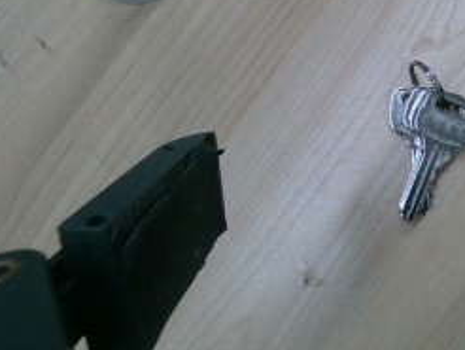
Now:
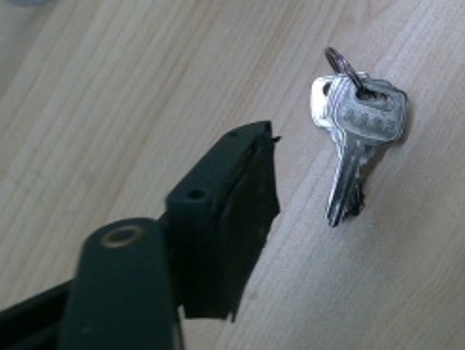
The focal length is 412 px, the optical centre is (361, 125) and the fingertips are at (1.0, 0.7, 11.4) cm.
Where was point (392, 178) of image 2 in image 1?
[460, 182]
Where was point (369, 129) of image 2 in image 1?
[446, 136]
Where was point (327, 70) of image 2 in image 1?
[407, 82]
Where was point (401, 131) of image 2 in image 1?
out of view
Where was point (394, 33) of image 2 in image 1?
out of view
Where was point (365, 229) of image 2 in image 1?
[432, 228]
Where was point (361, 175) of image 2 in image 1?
[435, 177]
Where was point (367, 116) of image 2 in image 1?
[445, 124]
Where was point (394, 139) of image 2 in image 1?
out of view
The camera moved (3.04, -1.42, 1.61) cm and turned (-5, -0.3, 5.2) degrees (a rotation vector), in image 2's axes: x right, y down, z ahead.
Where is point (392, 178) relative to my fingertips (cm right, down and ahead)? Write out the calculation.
In image 1: (460, 182)
Lens distortion: small
With the camera's turn undone = (460, 182) rotated by (5, 0.3, -5.2) degrees = (465, 137)
Disparity in x = 465 - 392 = 73 px
Pixels from centre = 465 - 361 = 104 px
Depth = (focal length × move right - pixels from centre × move ahead) / disparity = (412 × 3.04 - 104 × 1.61) / 73 = (1252.48 - 167.44) / 73 = 1085.04 / 73 = 14.9 cm
Right of the camera = (x - centre x) × depth / focal length = (392 - 361) × 14.9 / 412 = 1.1 cm
Down from the camera = (y - centre y) × depth / focal length = (178 - 125) × 14.9 / 412 = 1.9 cm
Offset = (right, down, depth) - fingertips = (1.1, 1.9, 14.9) - (1.0, 0.7, 11.4) = (0.1, 1.2, 3.5) cm
Would closing now pinch that exact spot? no
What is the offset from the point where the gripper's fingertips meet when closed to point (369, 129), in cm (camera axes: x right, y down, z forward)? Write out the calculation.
In image 1: (446, 136)
Lens distortion: small
With the camera's turn undone = (446, 136) rotated by (5, 0.3, -5.2) degrees = (447, 92)
Disparity in x = 447 - 369 = 78 px
Pixels from centre = 447 - 361 = 86 px
Depth = (focal length × move right - pixels from centre × move ahead) / disparity = (412 × 3.04 - 86 × 1.61) / 78 = (1252.48 - 138.46) / 78 = 1114.02 / 78 = 14.3 cm
Right of the camera = (x - centre x) × depth / focal length = (369 - 361) × 14.3 / 412 = 0.3 cm
Down from the camera = (y - centre y) × depth / focal length = (129 - 125) × 14.3 / 412 = 0.1 cm
Offset = (right, down, depth) - fingertips = (0.3, 0.1, 14.3) - (1.0, 0.7, 11.4) = (-0.7, -0.6, 2.9) cm
Would closing now pinch that exact spot? no
